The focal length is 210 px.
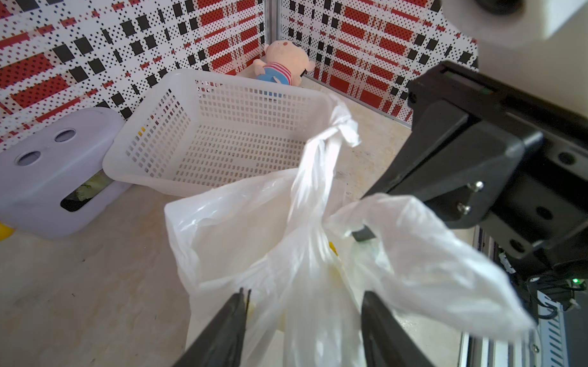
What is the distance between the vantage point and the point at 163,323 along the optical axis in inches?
12.68

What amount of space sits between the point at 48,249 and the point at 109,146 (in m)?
0.18

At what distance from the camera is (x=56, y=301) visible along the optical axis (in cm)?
32.7

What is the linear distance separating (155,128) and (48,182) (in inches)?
6.36

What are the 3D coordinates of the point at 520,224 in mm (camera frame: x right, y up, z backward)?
(120, -21, -110)

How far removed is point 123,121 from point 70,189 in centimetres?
12.4

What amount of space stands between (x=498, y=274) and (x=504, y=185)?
0.177 ft

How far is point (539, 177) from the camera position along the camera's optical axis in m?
0.09

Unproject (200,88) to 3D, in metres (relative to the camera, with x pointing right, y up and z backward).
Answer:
(-0.203, 0.193, -0.474)

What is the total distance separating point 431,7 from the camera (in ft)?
1.52

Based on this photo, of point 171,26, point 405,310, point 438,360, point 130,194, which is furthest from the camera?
point 171,26

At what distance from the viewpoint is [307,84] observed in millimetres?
638

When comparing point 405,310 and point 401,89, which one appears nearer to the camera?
point 405,310

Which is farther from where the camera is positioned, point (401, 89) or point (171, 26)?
point (401, 89)

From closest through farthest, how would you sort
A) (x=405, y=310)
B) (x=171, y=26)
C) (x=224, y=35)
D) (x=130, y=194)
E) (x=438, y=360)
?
(x=405, y=310) < (x=438, y=360) < (x=130, y=194) < (x=171, y=26) < (x=224, y=35)

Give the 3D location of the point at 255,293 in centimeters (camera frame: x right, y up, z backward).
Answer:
(-2.0, -5.5, -11.5)

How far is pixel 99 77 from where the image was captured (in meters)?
0.41

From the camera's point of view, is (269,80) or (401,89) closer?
(269,80)

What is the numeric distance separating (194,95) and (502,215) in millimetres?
534

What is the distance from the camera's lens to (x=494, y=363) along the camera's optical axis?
0.32 metres

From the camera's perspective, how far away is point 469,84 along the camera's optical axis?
11.5 centimetres

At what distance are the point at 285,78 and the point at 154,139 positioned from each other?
331 mm

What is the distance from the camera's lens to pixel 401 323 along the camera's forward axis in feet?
1.13
